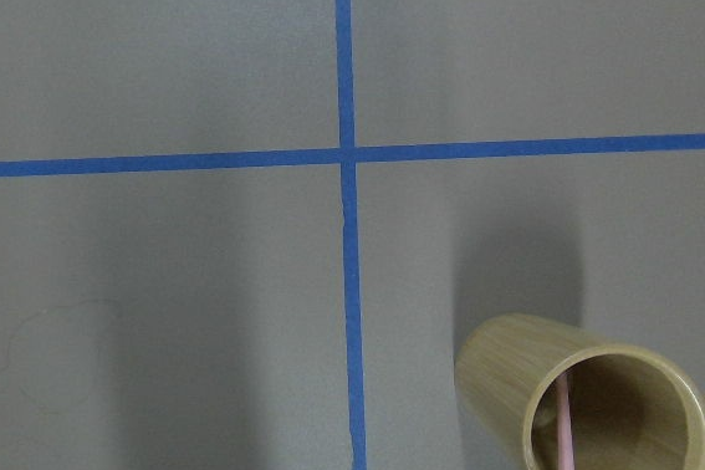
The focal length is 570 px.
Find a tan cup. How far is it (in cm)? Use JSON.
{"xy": [637, 407], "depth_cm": 28.9}
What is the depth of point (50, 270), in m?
0.38
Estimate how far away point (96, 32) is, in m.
0.38
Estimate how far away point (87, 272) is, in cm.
37.6
